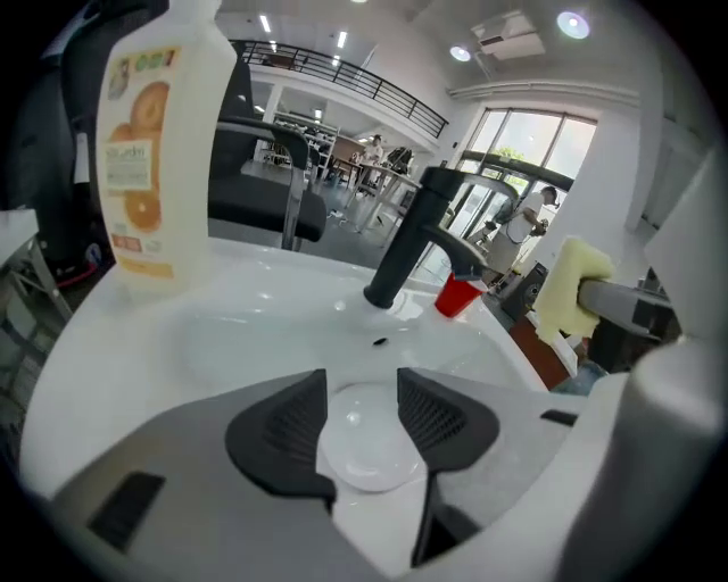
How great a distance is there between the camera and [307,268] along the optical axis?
22.3 centimetres

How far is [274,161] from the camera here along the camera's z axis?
4107 mm

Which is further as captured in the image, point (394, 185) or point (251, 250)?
point (394, 185)

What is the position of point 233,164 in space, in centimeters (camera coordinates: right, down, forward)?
(-50.2, -48.6, 49.9)

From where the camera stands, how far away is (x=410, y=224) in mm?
175

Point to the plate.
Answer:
(365,442)

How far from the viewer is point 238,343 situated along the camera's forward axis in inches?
4.87

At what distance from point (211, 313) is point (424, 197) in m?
0.234

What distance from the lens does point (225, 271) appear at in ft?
0.535

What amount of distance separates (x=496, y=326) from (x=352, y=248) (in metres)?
1.376

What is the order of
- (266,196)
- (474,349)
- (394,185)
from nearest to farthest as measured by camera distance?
(474,349)
(266,196)
(394,185)

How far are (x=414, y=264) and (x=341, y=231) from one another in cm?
170.4

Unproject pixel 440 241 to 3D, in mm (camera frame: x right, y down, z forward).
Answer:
(74, -43, 149)

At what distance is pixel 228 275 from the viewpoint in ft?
0.528

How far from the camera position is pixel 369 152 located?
11.823 ft

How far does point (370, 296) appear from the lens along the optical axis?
0.749ft

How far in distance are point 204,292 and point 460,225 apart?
525.5cm

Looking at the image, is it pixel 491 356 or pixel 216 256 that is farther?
pixel 491 356
